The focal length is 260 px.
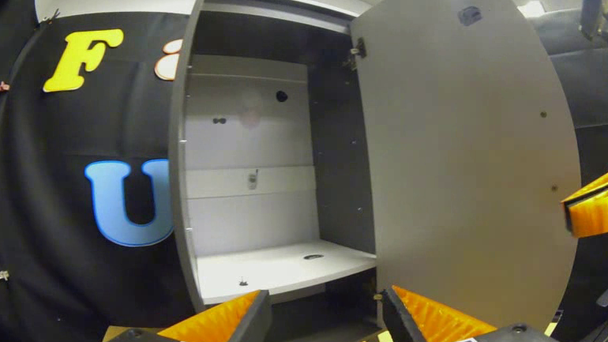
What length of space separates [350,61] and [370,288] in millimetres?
586

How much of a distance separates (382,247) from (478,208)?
8.92 inches

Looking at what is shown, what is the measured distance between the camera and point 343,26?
504mm

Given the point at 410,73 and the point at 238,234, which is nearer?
the point at 410,73

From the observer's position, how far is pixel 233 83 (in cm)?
65.9

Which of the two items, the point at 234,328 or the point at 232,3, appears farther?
the point at 232,3

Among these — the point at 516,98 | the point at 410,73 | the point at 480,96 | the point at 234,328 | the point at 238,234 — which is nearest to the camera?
the point at 234,328

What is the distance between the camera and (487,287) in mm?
250

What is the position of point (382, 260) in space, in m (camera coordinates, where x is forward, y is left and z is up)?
(0.454, -0.153, -0.202)

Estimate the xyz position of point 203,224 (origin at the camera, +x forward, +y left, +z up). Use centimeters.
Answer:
(59.2, 25.7, -15.3)

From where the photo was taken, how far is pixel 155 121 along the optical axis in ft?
2.382

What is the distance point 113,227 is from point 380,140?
2.640ft

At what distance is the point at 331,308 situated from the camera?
0.584m

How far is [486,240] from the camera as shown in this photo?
0.262 m

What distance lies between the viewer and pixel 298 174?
71.1 centimetres

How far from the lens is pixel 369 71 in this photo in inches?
18.19

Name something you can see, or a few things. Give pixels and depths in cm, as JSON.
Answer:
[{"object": "grey cabinet", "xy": [261, 146], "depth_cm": 67.7}]

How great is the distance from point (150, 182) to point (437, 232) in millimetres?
778
